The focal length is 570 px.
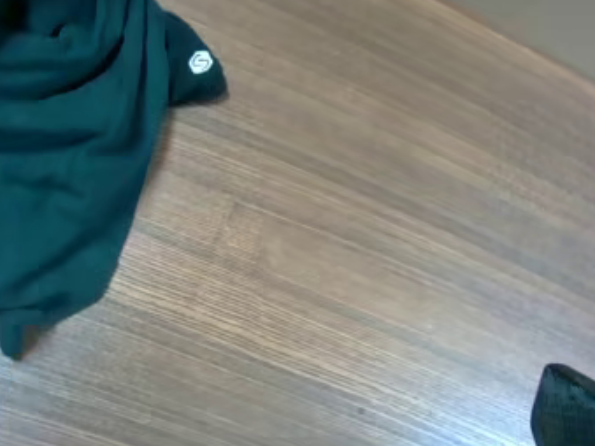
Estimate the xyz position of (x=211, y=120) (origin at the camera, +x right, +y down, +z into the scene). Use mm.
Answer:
(-69, -82, 447)

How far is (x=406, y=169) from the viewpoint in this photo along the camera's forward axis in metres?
0.49

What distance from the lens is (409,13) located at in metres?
0.55

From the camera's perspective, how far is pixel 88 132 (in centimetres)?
35.0

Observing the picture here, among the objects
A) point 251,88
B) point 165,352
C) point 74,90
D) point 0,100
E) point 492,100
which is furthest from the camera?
point 492,100

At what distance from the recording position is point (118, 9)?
1.273ft

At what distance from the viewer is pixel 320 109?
483mm

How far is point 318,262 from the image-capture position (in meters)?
0.44

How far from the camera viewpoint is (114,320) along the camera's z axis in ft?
1.26

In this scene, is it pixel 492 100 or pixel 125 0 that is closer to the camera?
pixel 125 0

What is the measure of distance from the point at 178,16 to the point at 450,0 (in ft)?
0.90

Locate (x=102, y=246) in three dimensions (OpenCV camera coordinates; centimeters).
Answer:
(-13.4, 1.6, 38.5)

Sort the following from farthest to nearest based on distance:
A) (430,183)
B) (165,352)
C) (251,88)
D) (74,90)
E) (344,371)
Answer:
(430,183) → (251,88) → (344,371) → (165,352) → (74,90)

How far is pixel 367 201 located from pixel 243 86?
139 millimetres

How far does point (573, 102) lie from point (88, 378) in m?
0.52

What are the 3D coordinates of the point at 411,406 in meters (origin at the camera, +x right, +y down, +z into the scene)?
(0.084, 0.136, 0.438)

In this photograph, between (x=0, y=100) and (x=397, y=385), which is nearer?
(x=0, y=100)

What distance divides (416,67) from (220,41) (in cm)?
18.6

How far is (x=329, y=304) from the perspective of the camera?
43.8cm

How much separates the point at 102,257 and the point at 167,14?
0.653 ft

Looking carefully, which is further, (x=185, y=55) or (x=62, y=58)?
(x=185, y=55)

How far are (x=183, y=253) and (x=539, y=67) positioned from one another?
411 mm

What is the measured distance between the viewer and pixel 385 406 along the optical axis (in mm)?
431
